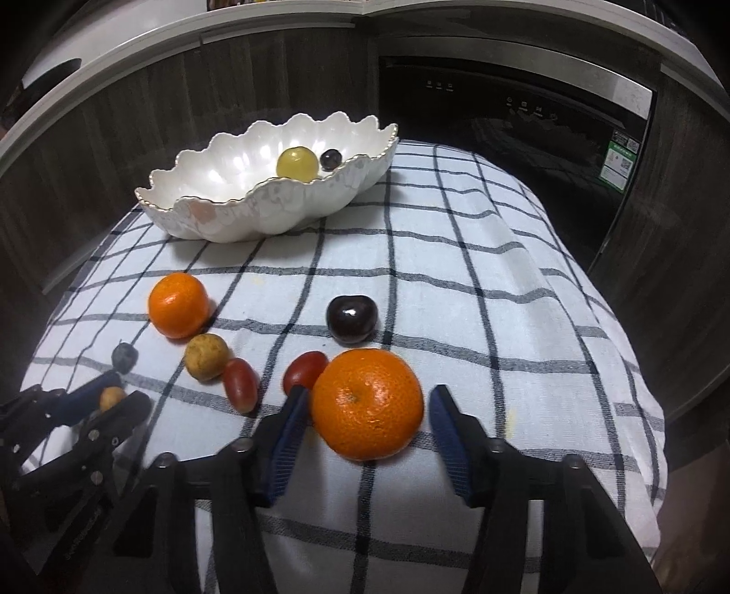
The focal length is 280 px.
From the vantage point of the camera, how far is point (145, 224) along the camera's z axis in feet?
0.890

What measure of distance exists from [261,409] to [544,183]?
1.619 feet

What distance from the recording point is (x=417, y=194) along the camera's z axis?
0.900ft

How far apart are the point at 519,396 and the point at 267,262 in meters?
0.196

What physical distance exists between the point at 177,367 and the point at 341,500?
0.411ft

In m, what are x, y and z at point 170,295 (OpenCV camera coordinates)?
(-0.122, -0.012, 0.142)

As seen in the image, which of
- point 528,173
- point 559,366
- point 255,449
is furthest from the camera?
point 528,173

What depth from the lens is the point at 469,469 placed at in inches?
2.56

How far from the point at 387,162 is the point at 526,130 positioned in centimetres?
31.3

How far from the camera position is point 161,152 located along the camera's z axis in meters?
0.391

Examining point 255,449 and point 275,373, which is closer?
point 255,449

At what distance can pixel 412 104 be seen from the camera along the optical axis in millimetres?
492

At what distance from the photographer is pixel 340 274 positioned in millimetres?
197

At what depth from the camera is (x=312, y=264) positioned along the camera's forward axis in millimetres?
206

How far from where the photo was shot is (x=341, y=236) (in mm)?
227

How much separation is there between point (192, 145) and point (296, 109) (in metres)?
0.251

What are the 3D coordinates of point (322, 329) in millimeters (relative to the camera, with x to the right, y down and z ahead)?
(-27, 8, 163)

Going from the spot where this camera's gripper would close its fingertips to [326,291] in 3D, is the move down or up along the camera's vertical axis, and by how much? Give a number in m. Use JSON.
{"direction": "up", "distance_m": 0.052}

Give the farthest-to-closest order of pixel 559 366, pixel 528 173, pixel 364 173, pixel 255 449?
pixel 528 173
pixel 364 173
pixel 559 366
pixel 255 449

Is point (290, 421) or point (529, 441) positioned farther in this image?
point (529, 441)

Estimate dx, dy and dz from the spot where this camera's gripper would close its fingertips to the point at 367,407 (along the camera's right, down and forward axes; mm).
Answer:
(-1, -4, -32)

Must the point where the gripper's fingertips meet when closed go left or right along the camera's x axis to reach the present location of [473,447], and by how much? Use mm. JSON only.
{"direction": "right", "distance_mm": 30}

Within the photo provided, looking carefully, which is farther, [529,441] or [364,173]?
[364,173]

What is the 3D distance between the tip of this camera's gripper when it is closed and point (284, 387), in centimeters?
4.2

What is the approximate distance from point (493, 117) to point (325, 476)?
1.788 ft

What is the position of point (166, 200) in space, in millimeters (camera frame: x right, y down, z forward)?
(-225, -128, 235)

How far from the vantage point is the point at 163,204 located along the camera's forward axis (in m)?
0.226
